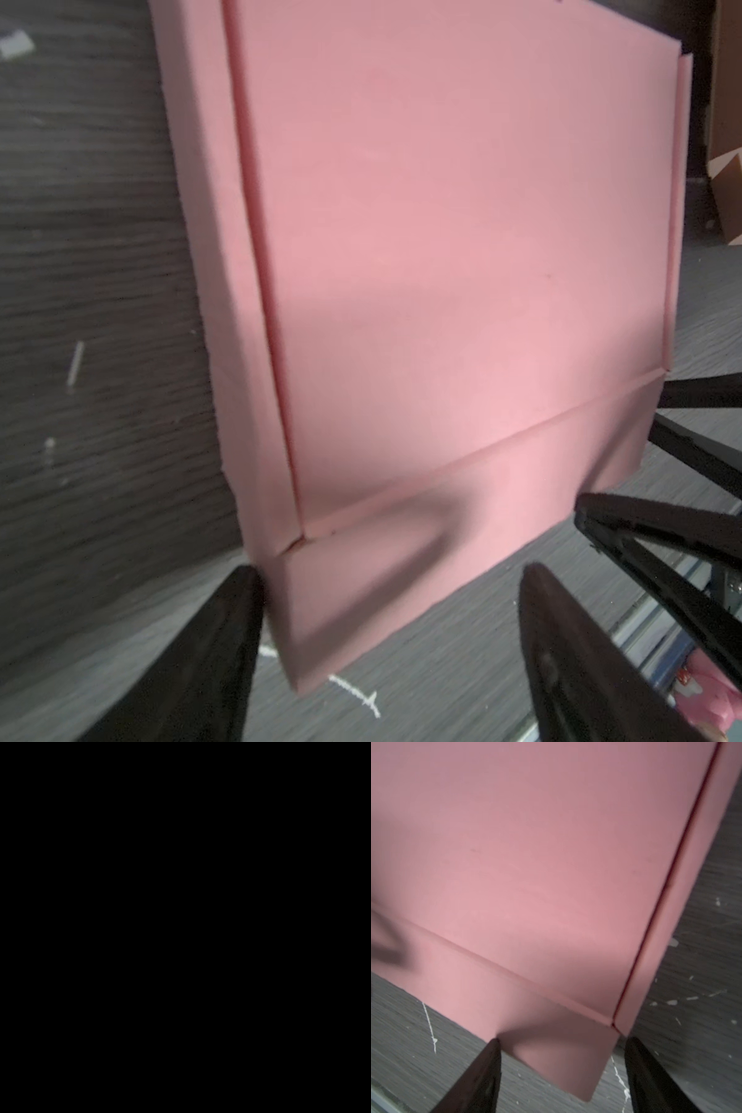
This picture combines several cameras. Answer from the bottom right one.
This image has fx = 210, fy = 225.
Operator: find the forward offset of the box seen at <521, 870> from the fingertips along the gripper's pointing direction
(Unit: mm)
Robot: 13
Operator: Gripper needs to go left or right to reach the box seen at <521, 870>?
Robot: left
